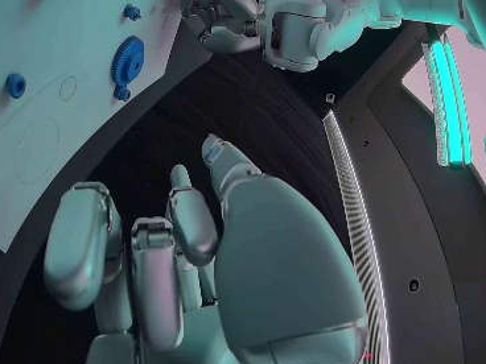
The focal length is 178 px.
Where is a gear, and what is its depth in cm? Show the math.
Location: (129, 55)
Endpoints: (124, 84), (129, 36)
Span in the image = √((129 − 124)² + (84 − 36)²) = 48 px
True span ≈ 5.3 cm
Distance = focal length × true span / span in the image = 178 × 5.3 / 48 = 19.7 cm
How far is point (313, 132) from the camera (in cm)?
212.4
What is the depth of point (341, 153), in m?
2.087
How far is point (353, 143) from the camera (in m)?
1.957
